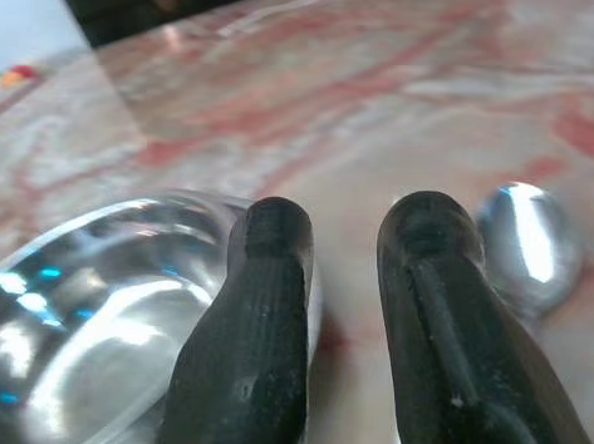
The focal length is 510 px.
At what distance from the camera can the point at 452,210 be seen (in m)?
0.093

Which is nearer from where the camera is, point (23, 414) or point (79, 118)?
point (23, 414)

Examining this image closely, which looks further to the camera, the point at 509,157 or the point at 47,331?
the point at 509,157

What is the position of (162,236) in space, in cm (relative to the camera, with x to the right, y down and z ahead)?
(-5.5, 0.6, 21.1)

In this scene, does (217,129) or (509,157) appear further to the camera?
(217,129)

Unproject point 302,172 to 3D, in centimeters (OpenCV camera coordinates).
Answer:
(0.3, -2.8, 28.6)

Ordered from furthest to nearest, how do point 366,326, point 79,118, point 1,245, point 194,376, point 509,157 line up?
point 79,118 > point 1,245 > point 509,157 > point 366,326 > point 194,376

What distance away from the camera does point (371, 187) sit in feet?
0.828

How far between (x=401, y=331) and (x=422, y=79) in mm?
287

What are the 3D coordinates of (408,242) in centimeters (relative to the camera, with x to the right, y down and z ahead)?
(1.9, 0.4, 8.6)

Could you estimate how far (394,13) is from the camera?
0.461 meters

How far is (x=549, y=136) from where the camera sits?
240 mm

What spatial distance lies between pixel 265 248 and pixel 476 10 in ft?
1.288

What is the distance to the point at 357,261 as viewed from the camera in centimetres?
21.2

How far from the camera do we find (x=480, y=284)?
0.073 meters

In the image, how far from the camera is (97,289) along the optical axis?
0.715 ft

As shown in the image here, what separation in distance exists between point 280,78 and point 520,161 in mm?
238

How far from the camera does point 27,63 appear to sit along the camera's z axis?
4.405 ft

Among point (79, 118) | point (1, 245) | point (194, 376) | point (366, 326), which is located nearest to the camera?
point (194, 376)

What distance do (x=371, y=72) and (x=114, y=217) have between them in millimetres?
228

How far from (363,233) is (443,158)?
0.210 ft

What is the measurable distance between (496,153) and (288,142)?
5.14 inches

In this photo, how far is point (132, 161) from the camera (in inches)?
14.97
